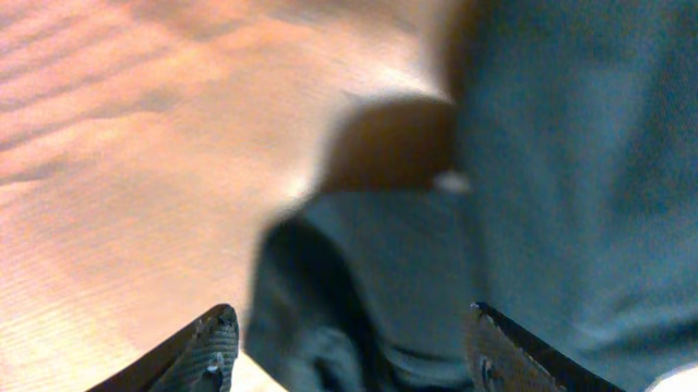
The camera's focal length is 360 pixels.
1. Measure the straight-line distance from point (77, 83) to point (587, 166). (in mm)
252 millimeters
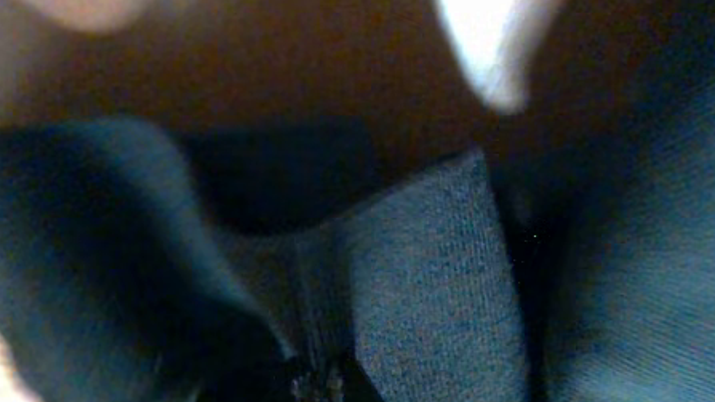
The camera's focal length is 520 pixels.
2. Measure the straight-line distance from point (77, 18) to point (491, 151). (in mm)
100 millimeters
